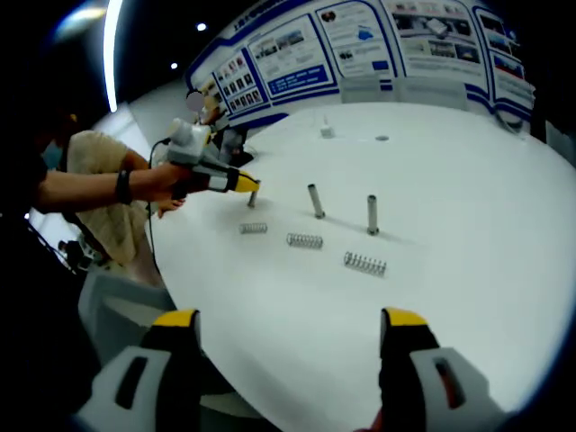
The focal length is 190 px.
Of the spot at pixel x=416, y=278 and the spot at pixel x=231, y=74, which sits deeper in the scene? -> I'd go with the spot at pixel x=231, y=74.
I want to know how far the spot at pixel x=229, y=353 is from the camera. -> 176 mm from the camera.
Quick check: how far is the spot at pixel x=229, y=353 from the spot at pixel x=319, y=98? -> Just about 2645 mm.
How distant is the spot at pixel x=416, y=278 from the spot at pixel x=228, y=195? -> roughly 449 mm
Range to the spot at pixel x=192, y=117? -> Roughly 3626 mm.
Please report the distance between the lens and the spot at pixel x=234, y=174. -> Around 328 mm.
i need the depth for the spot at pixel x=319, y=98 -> The camera is 2074 mm from the spot at pixel x=319, y=98.
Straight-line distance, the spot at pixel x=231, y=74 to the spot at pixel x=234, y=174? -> About 3391 mm.
